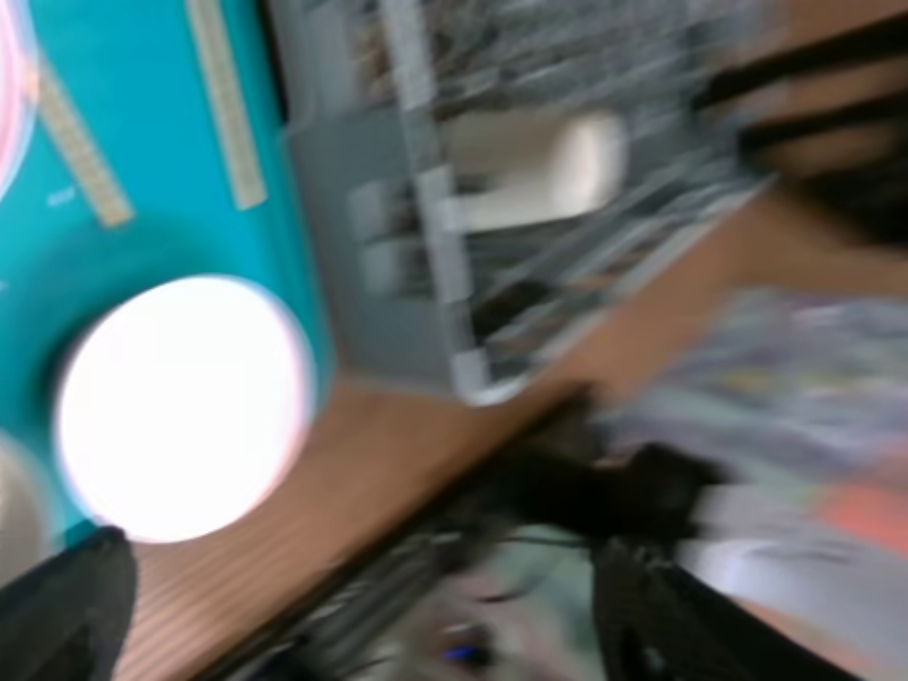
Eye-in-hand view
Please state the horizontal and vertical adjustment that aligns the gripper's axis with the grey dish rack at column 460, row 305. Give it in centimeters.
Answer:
4.8 centimeters right, then 4.8 centimeters down
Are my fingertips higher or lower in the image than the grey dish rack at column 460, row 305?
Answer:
lower
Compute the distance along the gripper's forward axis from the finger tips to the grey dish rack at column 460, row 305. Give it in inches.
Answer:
8.5 inches
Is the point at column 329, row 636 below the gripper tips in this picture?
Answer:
yes
